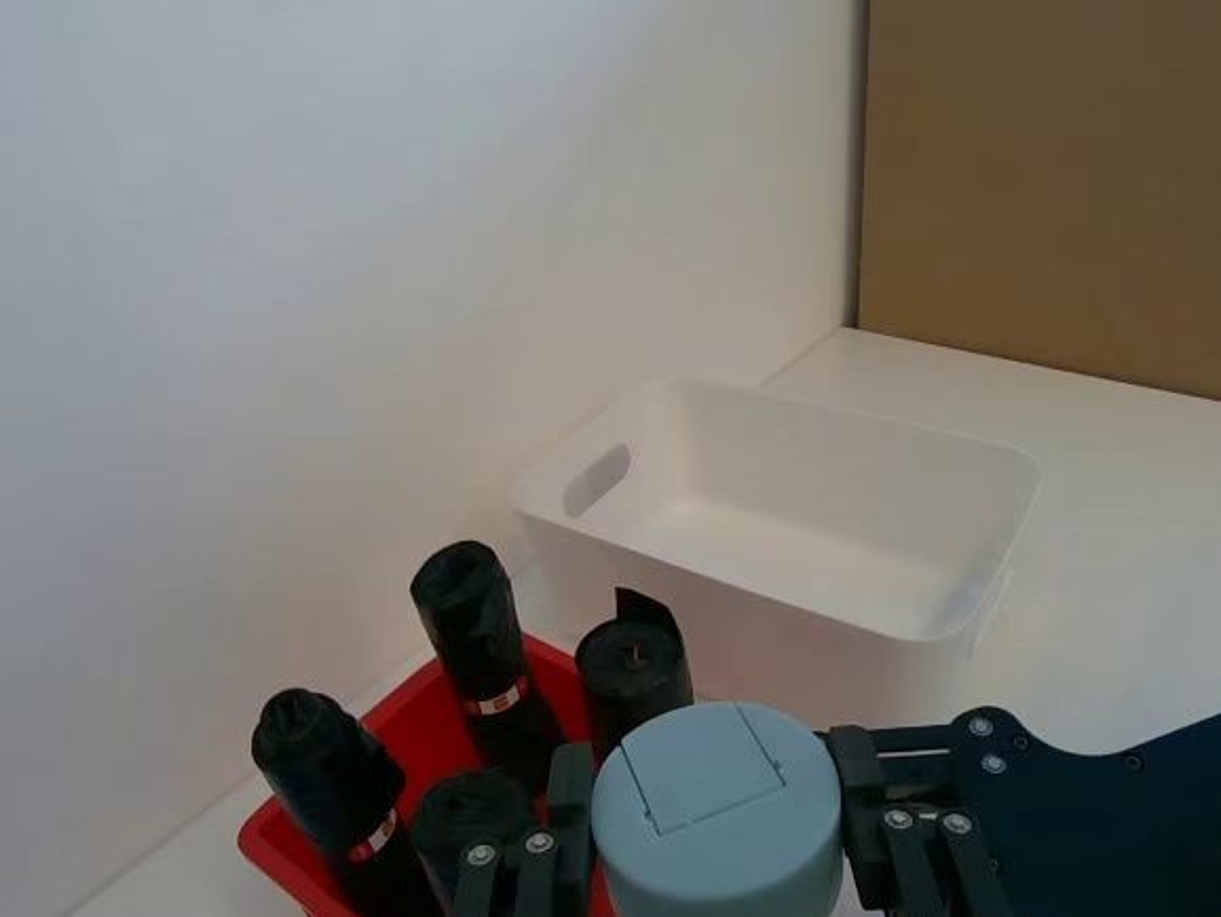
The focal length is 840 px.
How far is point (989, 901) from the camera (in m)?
0.145
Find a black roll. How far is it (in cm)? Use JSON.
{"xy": [630, 660], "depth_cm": 33.9}
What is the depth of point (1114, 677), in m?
0.523
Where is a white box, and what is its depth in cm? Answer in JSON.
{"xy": [824, 548], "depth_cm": 63.8}
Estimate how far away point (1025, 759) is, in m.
0.198
